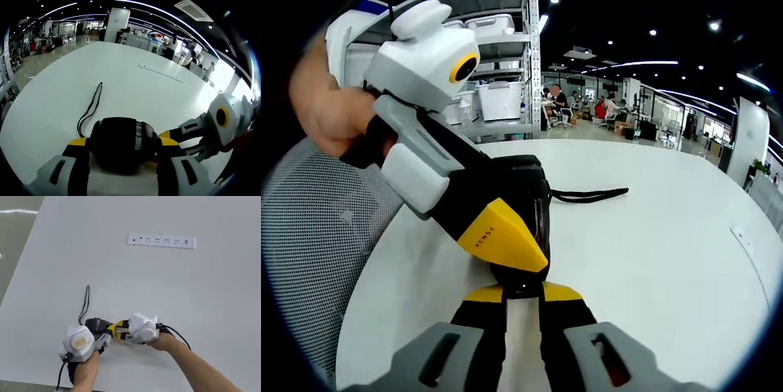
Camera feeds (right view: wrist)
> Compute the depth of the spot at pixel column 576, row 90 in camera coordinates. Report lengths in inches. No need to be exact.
182in
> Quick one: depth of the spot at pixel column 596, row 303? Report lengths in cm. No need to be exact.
11cm
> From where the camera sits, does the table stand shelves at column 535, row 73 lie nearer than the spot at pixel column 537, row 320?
nope
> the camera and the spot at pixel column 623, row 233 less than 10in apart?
yep
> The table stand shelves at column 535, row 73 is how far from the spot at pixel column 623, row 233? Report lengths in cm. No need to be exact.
89cm
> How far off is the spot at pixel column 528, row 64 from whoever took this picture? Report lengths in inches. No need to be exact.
42in
